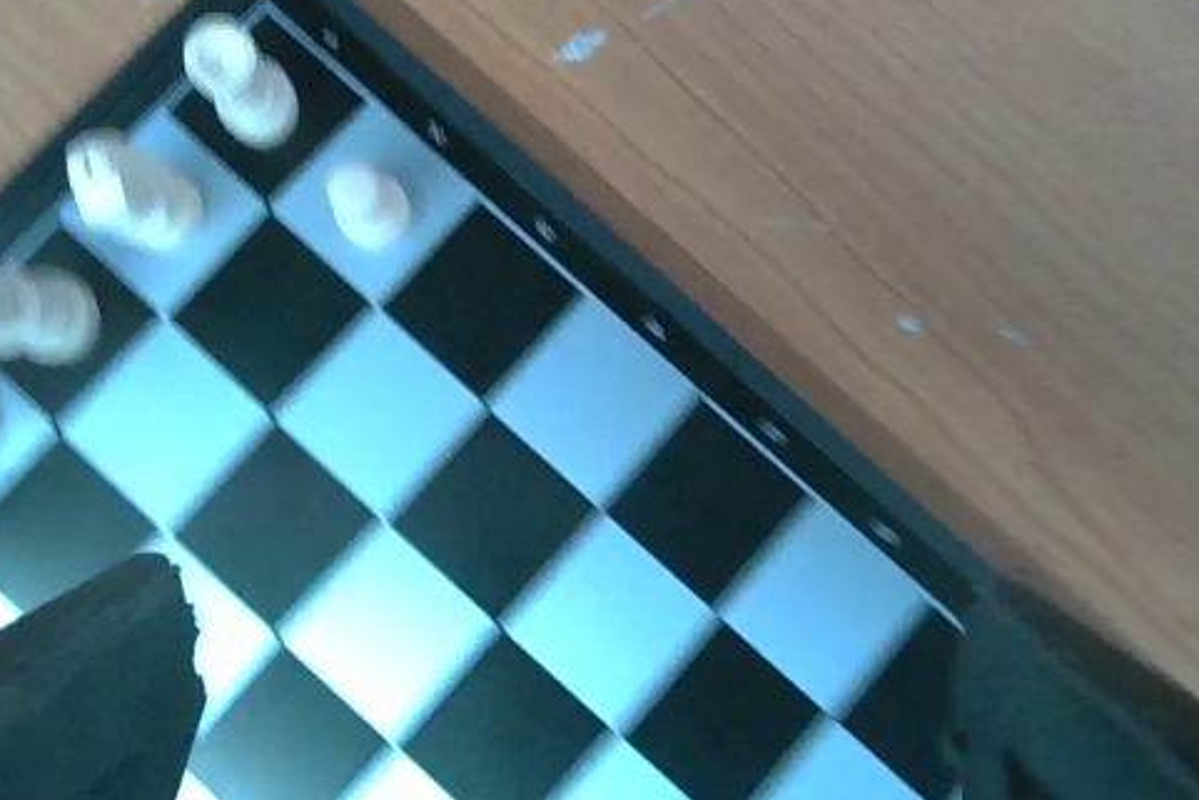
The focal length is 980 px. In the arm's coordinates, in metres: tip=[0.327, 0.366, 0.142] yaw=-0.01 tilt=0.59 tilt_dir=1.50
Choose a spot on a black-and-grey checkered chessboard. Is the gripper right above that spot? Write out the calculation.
Black-and-grey checkered chessboard: pixel (549, 616)
Where the gripper would land: (565, 518)
Offset right in the image ≈ -0.003 m
Offset up in the image ≈ -0.020 m
Image right, in the arm's axes = (cos(yaw), sin(yaw)) = (cos(-0.01), sin(-0.01)) = (1.000, -0.010)
Image up, in the arm's axes = (-sin(yaw), cos(yaw)) = (0.010, 1.000)
Move = offset right × image right + offset up × image up = -0.003 × (1.000, -0.010) + (-0.020) × (0.010, 1.000) = (-0.003, -0.020) m
New position = tip + move = (0.327, 0.366) + (-0.003, -0.020) = (0.324, 0.346) m
Distance to move = √((-0.003)² + (-0.020)²) = 0.02022 m
Lined up (within 0.02 m)? 0.02022 ≥ 0.02, so no
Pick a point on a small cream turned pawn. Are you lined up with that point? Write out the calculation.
Small cream turned pawn: pixel (370, 208)
Where the gripper would land: (565, 518)
Offset right in the image ≈ -0.041 m
Offset up in the image ≈ 0.063 m
Image right, in the arm's axes = (cos(yaw), sin(yaw)) = (cos(-0.01), sin(-0.01)) = (1.000, -0.010)
Image up, in the arm's axes = (-sin(yaw), cos(yaw)) = (0.010, 1.000)
Move = offset right × image right + offset up × image up = -0.041 × (1.000, -0.010) + 0.063 × (0.010, 1.000) = (-0.040, 0.063) m
New position = tip + move = (0.327, 0.366) + (-0.040, 0.063) = (0.287, 0.429) m
Distance to move = √((-0.040)² + 0.063²) = 0.075 m
Lined up (within 0.02 m)? 0.075 ≥ 0.02, so no
